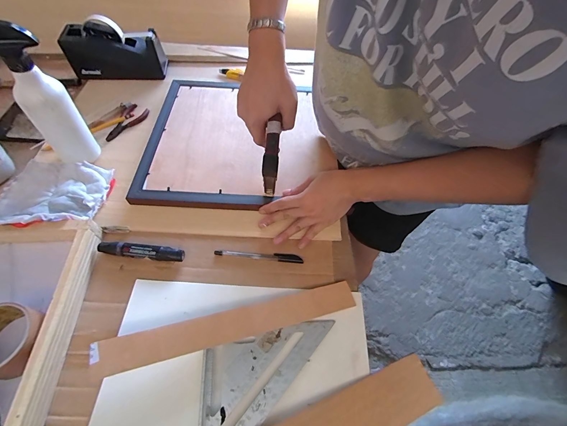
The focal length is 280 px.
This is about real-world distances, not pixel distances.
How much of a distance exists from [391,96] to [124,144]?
1.688 ft

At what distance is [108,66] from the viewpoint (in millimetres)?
654

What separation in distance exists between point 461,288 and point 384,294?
0.354m

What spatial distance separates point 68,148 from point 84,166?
0.039 meters

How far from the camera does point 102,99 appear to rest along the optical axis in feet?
2.134

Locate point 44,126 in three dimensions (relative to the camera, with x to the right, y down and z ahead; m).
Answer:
(-0.375, -0.136, 0.438)

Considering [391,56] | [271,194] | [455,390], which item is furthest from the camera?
[455,390]

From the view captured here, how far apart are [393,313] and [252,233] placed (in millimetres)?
939

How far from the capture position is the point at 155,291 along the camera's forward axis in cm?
42.0

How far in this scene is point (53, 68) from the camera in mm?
692

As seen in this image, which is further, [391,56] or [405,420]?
[405,420]

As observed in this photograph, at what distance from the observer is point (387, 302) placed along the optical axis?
46.67 inches

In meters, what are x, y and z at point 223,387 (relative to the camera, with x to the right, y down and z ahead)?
(-0.076, 0.222, 0.356)

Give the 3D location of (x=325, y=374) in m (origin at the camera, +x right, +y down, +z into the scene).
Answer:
(0.055, 0.214, 0.371)

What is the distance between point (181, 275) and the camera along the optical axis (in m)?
0.441

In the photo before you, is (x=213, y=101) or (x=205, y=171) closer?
(x=205, y=171)

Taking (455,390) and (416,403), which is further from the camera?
(455,390)

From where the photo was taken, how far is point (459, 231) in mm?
1406

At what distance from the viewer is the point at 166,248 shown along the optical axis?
0.439 m

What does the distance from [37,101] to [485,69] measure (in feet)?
1.825

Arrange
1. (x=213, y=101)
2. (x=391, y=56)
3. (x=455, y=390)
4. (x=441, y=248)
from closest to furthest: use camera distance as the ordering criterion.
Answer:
(x=391, y=56) < (x=213, y=101) < (x=455, y=390) < (x=441, y=248)

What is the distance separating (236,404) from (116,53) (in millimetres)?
745

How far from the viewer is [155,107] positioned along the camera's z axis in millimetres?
634
